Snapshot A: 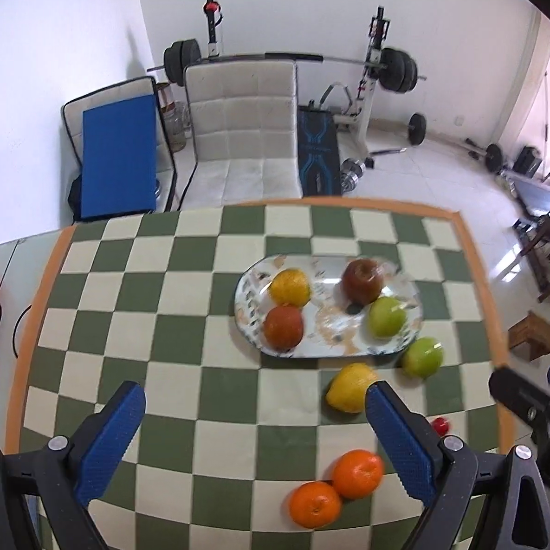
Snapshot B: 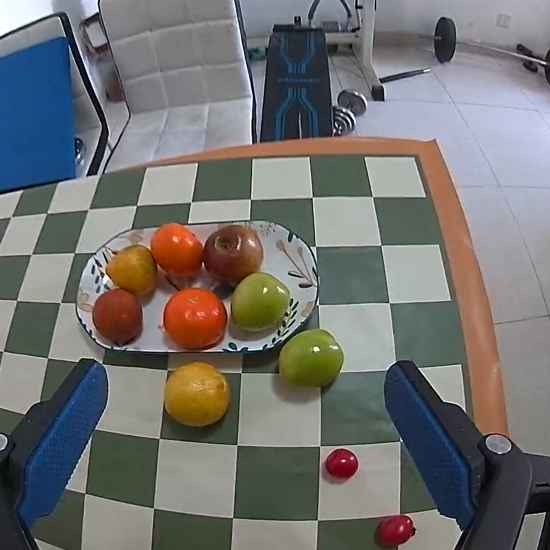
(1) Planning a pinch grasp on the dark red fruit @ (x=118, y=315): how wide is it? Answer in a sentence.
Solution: That'd be about 0.057 metres.
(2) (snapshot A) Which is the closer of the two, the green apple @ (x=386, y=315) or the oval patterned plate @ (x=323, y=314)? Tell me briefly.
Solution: The green apple, by the look of it.
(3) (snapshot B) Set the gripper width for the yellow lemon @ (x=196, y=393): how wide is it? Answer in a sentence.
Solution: It's about 0.062 metres across.
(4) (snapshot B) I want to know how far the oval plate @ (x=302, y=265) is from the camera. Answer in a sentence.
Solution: The camera is 0.410 metres from the oval plate @ (x=302, y=265).
